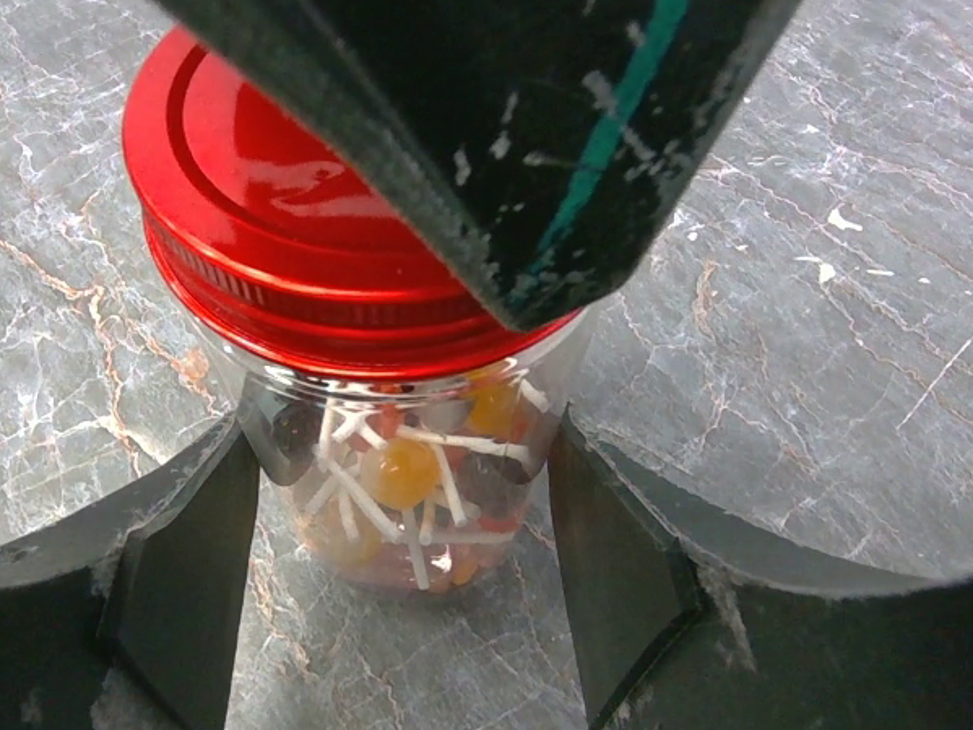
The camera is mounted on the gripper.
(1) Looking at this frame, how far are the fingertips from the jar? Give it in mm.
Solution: 69
